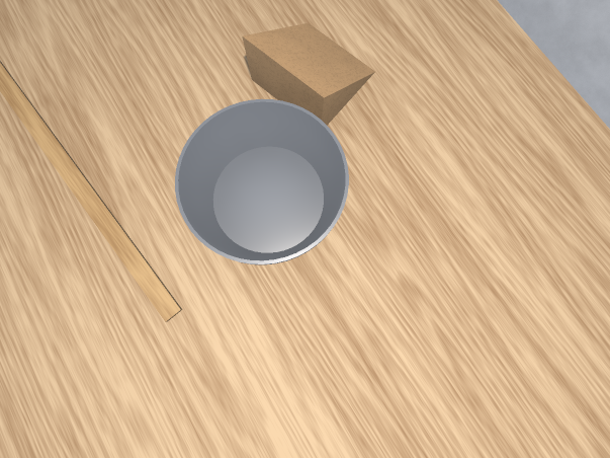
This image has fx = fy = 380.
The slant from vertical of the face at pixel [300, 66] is 54 deg.
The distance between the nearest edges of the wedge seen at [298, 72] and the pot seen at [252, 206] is 1.2 centimetres.
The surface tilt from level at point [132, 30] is 0 deg.
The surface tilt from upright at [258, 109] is 6 deg.
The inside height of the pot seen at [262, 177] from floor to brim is 4.6 centimetres.
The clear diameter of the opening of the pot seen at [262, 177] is 10.3 centimetres.
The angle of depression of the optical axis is 79 deg.
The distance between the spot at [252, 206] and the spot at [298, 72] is 9.8 centimetres.
